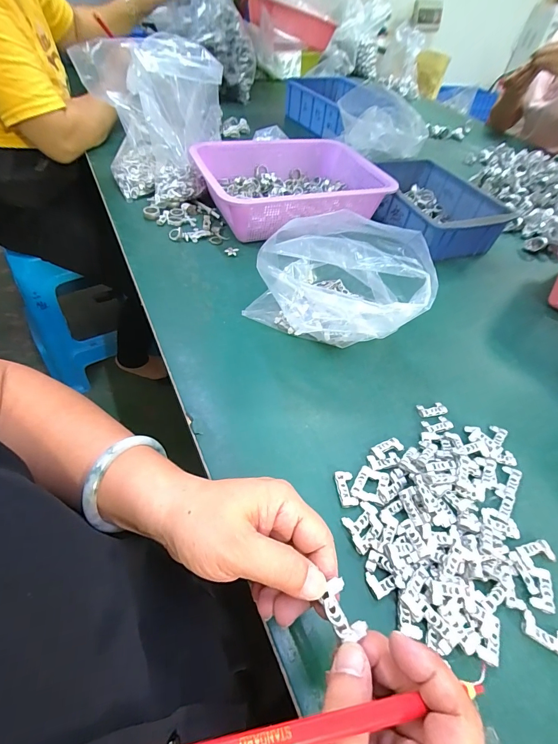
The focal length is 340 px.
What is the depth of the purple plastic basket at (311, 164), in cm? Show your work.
Opposite edges: (208, 192), (397, 183)
Actual size: about 33.1 cm
Size in pixels = sqrt((397 - 208)^2 + (192 - 183)^2) = 189 px
Distance = focal length * actual size / size in pixels = 340 * 33.1 / 189 = 59.5 cm
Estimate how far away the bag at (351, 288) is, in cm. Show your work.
Opposite edges: (243, 310), (430, 309)
Actual size: about 21.9 cm
Size in pixels = sqrt((430 - 243)^2 + (310 - 309)^2) = 187 px
Distance = focal length * actual size / size in pixels = 340 * 21.9 / 187 = 39.8 cm
